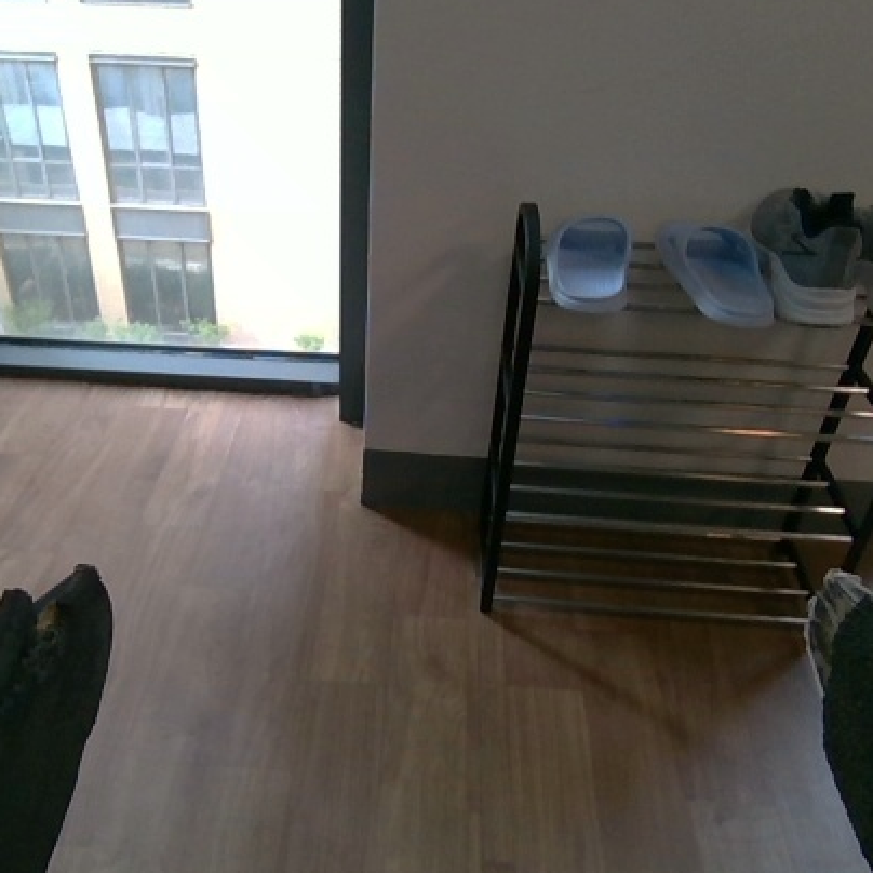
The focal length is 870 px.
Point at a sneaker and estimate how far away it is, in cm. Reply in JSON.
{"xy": [804, 232], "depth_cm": 90.2}
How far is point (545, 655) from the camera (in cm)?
104.9
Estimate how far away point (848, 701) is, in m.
0.091
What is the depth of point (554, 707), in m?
0.985
